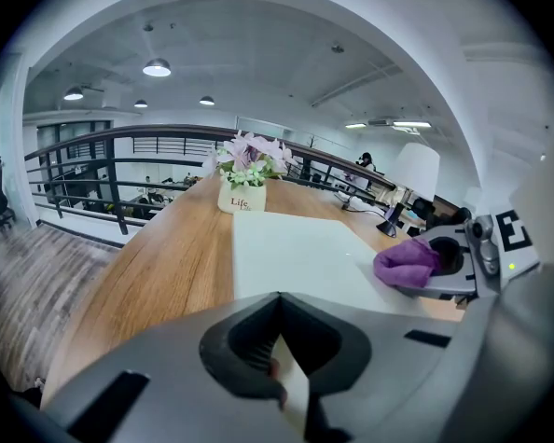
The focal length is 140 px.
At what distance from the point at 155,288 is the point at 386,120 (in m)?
5.62

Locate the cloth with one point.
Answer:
(407, 261)

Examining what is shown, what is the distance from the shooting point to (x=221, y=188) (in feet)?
1.09

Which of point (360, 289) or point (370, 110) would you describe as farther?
point (370, 110)

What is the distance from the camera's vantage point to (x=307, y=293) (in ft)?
0.43

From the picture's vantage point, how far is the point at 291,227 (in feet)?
0.76

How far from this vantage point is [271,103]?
162.55 inches

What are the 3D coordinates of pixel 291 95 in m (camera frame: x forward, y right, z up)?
(3.977, 0.507, 4.473)

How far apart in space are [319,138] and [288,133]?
124.9 cm

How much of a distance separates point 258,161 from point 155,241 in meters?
0.25

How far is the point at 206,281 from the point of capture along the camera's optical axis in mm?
171

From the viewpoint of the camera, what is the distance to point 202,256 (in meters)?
0.20

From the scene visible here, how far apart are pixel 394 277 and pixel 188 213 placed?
0.40 metres

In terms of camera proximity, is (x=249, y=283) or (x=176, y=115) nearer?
(x=249, y=283)

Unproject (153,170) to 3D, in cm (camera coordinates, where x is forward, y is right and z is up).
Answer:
(341.8, -386.7, 160.7)

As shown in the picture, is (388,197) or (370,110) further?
(370,110)

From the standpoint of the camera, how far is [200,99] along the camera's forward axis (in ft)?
11.69

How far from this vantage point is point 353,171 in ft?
3.13
